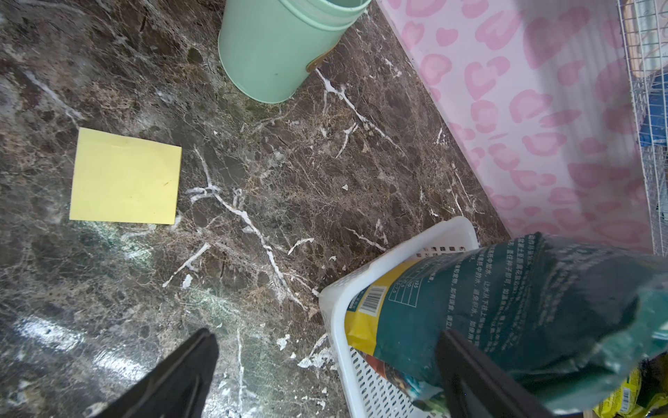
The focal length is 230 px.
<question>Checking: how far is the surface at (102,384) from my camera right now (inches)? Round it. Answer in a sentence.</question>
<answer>The estimated depth of the surface at (102,384) from the camera is 8 inches.</answer>
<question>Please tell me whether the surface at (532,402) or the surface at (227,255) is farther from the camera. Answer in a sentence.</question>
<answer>Between the surface at (227,255) and the surface at (532,402), the one that lies farther from the camera is the surface at (227,255).</answer>
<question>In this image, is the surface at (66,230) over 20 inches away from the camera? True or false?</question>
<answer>False.</answer>
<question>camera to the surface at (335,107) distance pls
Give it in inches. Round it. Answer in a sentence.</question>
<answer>The picture puts the surface at (335,107) at a depth of 14 inches.</answer>
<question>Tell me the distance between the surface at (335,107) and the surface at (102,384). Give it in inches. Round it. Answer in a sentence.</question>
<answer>The distance of the surface at (335,107) from the surface at (102,384) is about 15 inches.</answer>
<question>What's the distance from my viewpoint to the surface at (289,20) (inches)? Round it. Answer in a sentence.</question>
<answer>The surface at (289,20) lies at roughly 7 inches from the camera.</answer>
